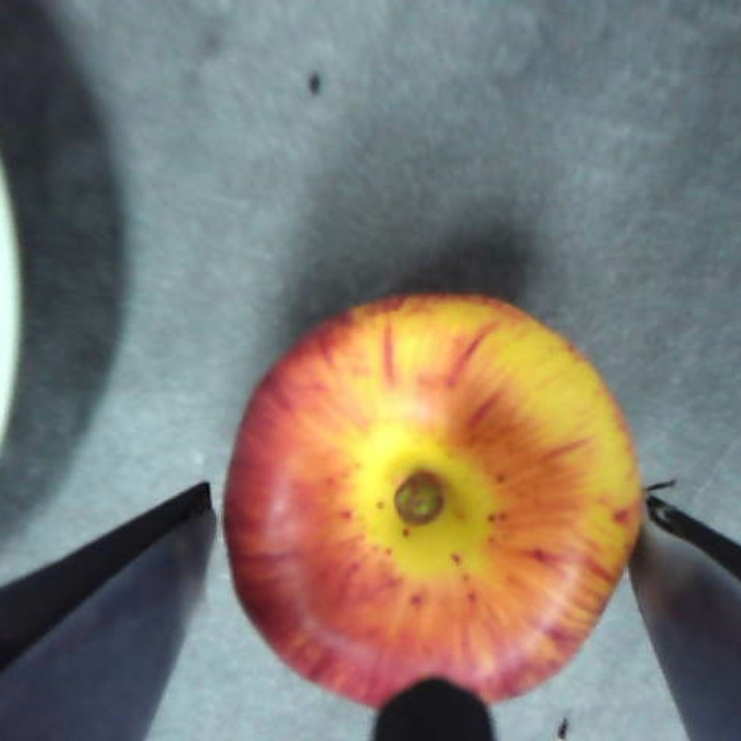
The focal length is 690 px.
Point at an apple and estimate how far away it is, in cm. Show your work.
Pixel: (436, 500)
Edges: (225, 507), (641, 490)
Size in pixels = sqrt((641 - 225)^2 + (507 - 490)^2) = 416 px
Physical size ≈ 6.5 cm
Distance = focal length * physical size / size in pixels = 690 * 6.5 / 416 = 10.8 cm
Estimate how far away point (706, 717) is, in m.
0.10
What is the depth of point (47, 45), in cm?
15.7
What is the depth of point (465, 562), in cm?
10.4
